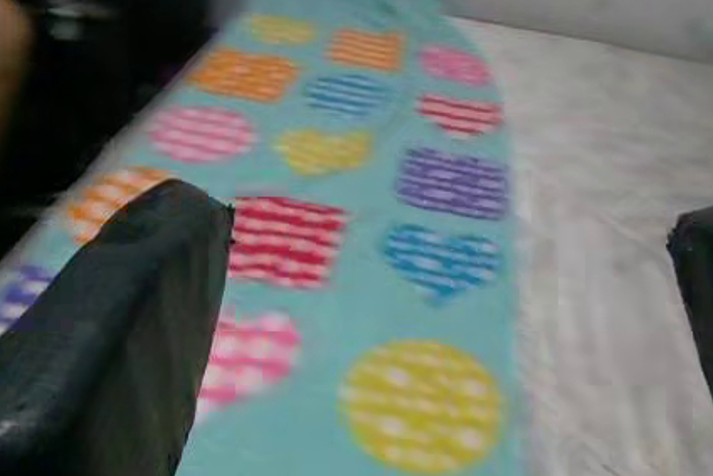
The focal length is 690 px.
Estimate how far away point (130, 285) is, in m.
0.068
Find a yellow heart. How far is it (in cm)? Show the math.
Position in the image: (316, 153)
Edge pixels: (281, 153), (370, 153)
Size in the image = 370 - 281 = 89 px
Real size ≈ 11.0 cm
Distance from the camera = focal length · real size / size in the image = 690 · 11.0 / 89 = 85.3 cm
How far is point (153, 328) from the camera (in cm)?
7.1
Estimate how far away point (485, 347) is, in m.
0.620
